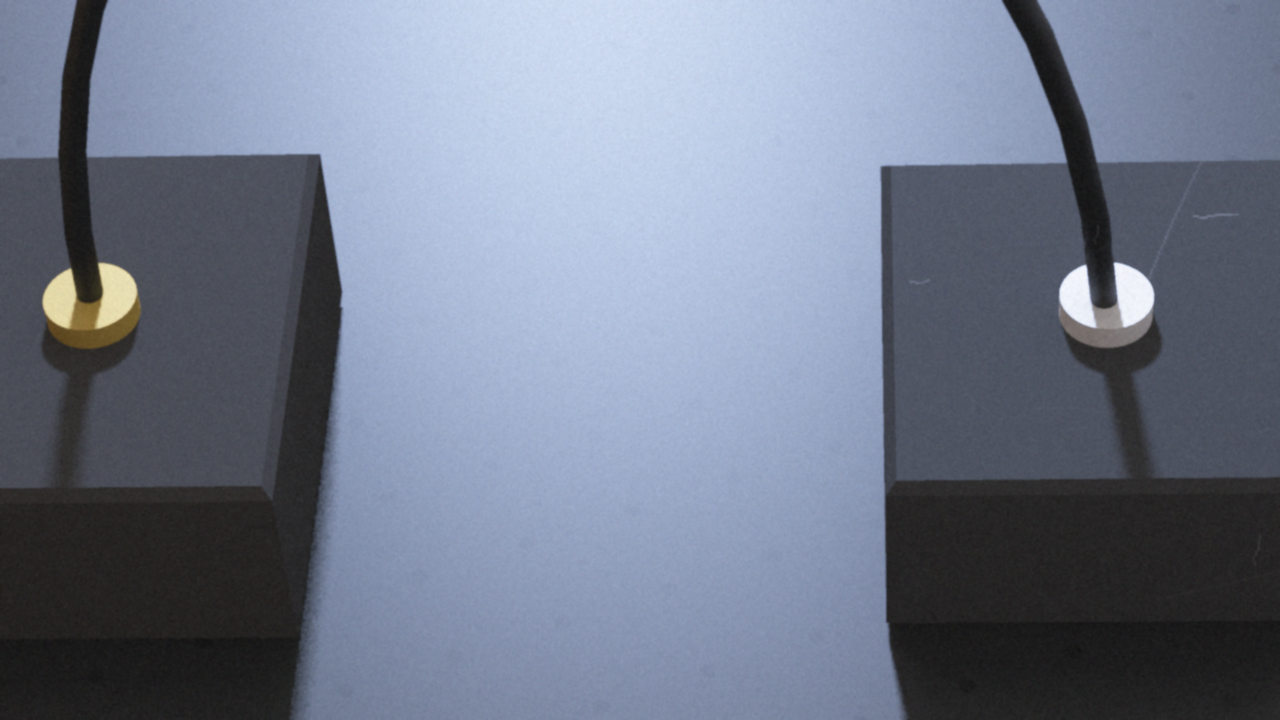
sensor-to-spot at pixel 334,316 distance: 73.6 centimetres
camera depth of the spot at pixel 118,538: 66.6 centimetres
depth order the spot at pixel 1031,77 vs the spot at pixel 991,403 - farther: The spot at pixel 1031,77
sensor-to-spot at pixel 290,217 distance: 70.4 centimetres
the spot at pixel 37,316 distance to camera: 68.9 centimetres
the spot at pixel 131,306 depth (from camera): 68.3 centimetres
